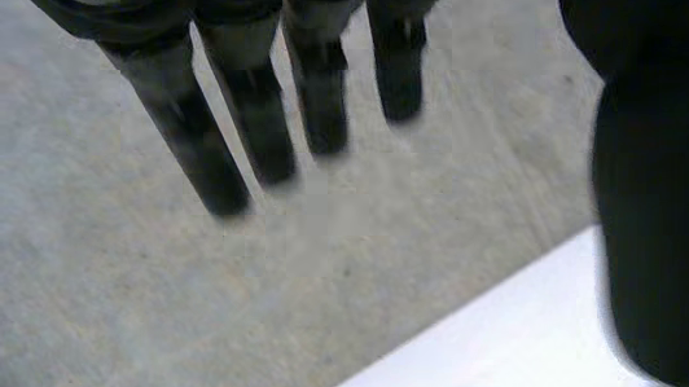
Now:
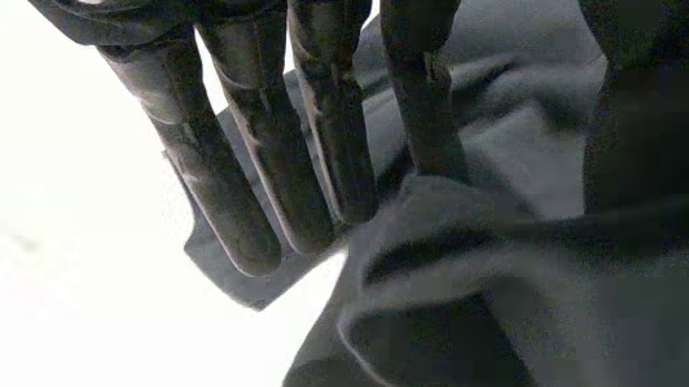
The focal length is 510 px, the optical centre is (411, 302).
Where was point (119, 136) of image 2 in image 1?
out of view
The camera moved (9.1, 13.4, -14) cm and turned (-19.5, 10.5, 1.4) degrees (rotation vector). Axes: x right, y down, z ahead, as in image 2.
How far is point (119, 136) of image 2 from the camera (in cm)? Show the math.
Match in image 1: out of view, so can't triangulate
Depth ≈ 64.0 cm
